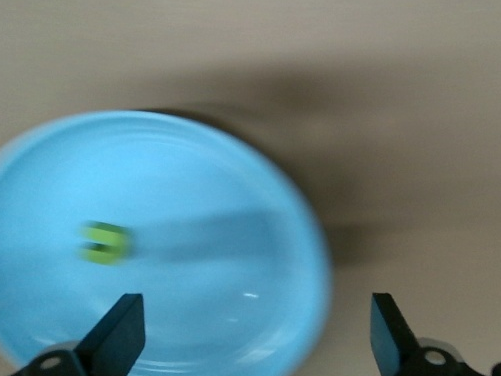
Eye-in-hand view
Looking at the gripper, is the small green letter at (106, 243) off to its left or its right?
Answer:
left
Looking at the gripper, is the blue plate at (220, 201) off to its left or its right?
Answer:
left
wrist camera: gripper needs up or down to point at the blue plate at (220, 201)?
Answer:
up
